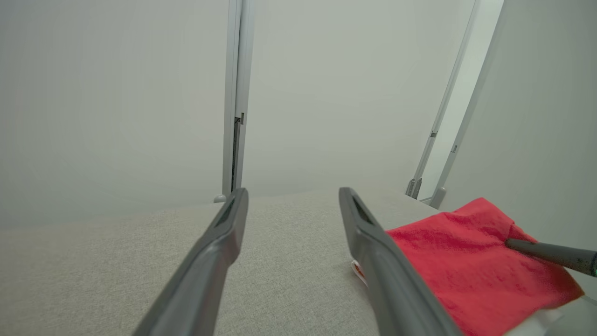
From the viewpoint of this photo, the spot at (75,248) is 27.3 cm away.
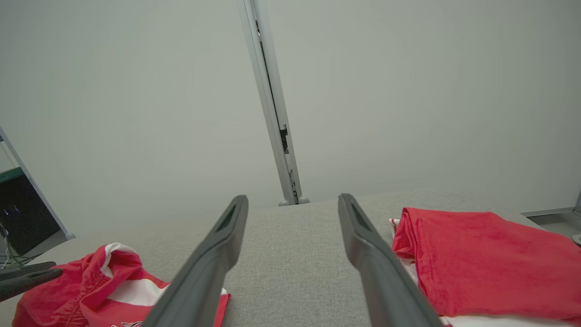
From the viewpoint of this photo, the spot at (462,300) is 20.6 cm away.
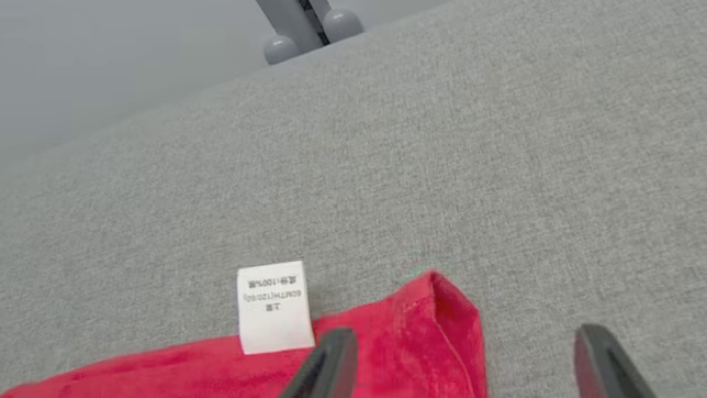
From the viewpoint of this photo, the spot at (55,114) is 70.9 cm away.
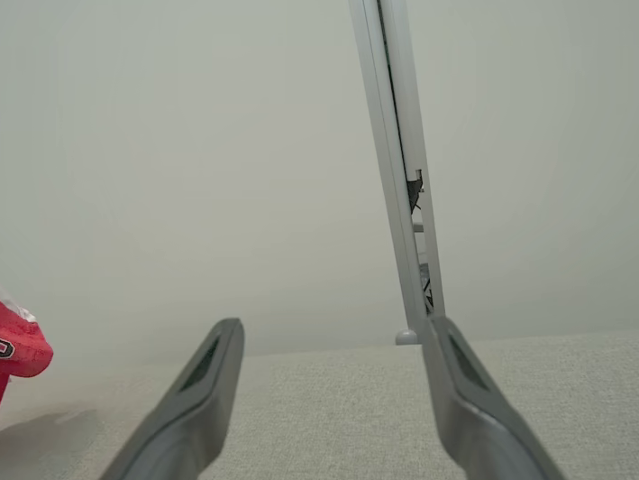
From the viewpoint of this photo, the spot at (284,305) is 77.5 cm away.
